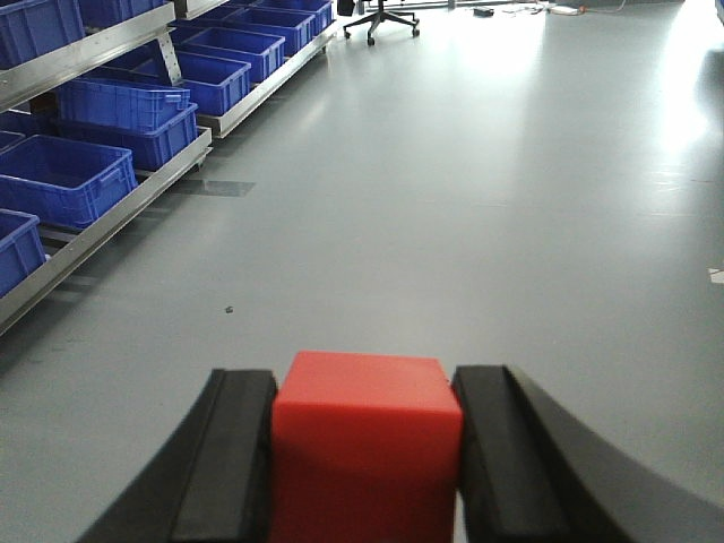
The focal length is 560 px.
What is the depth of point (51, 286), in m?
1.818
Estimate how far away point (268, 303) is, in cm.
180.0
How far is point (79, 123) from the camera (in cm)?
221.2
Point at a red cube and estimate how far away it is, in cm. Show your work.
Location: (363, 447)
Edges: (272, 446), (459, 450)
Span in the image = √((459 − 272)² + (450 − 446)²) = 187 px
Actual span ≈ 3.4 cm
Depth = focal length × actual span / span in the image = 560 × 3.4 / 187 = 10.2 cm
